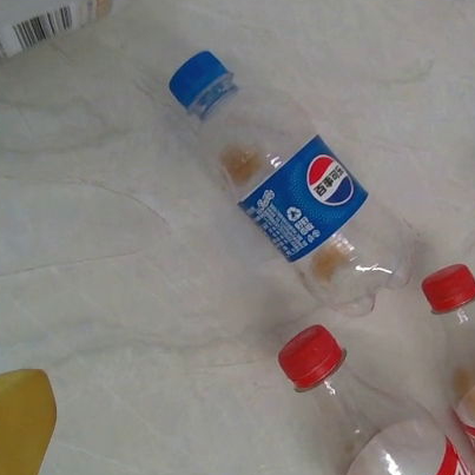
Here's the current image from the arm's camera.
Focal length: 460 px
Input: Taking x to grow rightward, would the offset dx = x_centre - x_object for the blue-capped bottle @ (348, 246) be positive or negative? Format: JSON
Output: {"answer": "negative"}
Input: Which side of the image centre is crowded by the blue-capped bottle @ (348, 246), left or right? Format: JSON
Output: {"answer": "right"}
